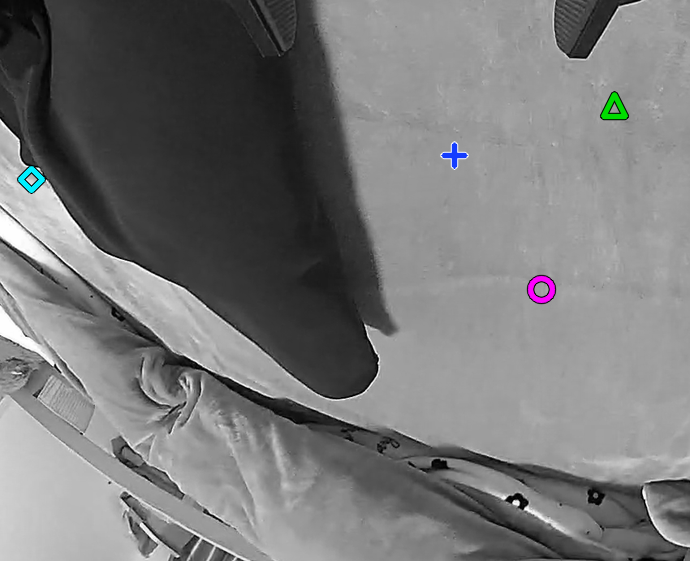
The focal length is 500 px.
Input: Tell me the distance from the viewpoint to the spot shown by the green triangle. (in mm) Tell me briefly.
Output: Maybe 170 mm.
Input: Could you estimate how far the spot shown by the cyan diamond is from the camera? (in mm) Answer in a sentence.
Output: The camera is 503 mm from the spot shown by the cyan diamond.
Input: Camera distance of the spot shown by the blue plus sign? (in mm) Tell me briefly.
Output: 229 mm.
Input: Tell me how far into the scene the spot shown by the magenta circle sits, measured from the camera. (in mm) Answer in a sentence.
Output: The camera is 281 mm from the spot shown by the magenta circle.
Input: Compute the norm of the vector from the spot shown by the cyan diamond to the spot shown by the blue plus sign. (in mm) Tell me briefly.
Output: About 511 mm, straight-line.
